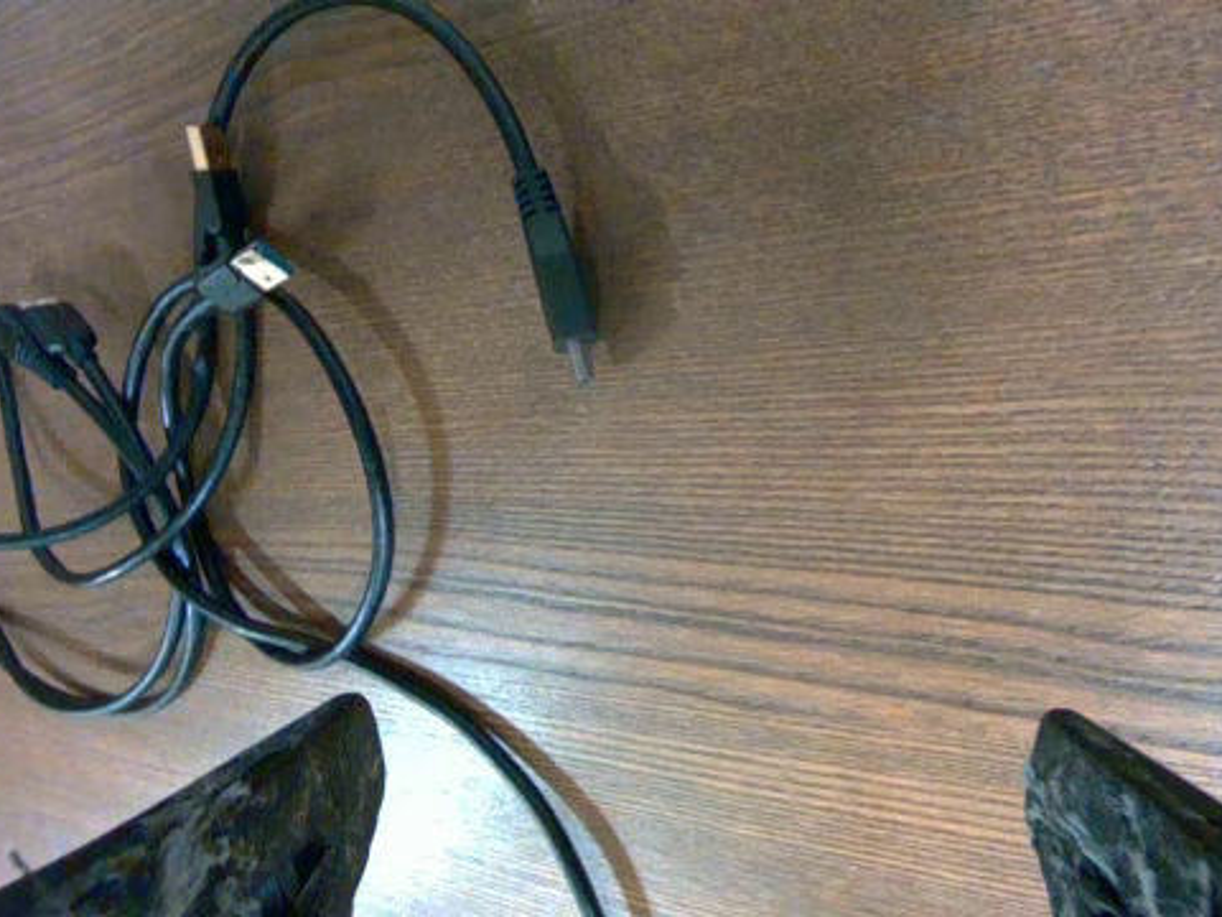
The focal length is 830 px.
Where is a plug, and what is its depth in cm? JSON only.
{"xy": [556, 266], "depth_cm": 19.8}
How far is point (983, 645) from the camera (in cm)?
17.8
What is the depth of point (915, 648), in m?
0.185
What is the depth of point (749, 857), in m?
0.215
